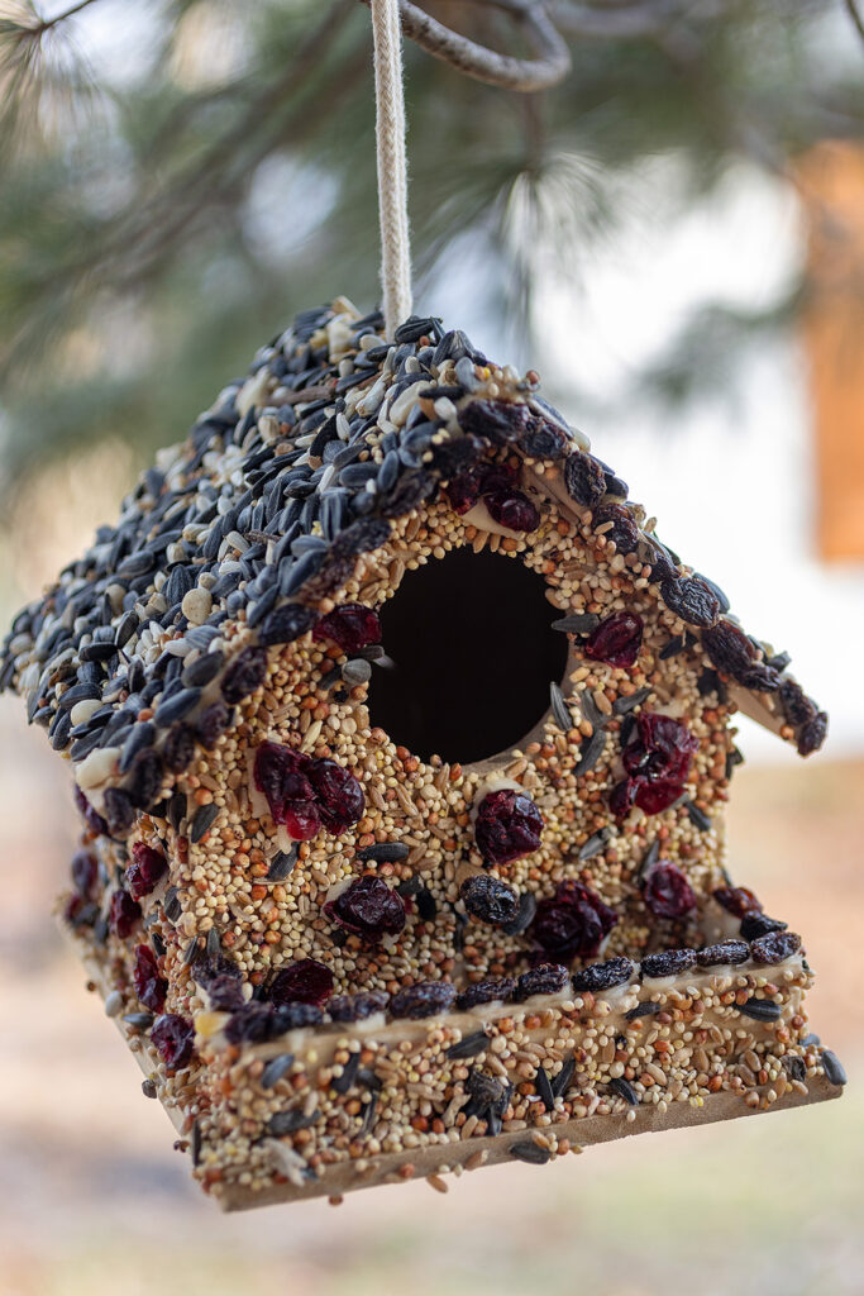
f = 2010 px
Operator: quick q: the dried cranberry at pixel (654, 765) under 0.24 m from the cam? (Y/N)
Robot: N
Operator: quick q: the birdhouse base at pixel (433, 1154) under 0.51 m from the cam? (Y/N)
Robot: Y
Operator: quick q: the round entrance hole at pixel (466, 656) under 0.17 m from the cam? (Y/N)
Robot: N
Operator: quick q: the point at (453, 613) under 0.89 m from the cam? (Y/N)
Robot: Y
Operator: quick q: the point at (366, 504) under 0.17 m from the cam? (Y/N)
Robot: N
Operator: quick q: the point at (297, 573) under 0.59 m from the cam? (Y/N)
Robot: Y
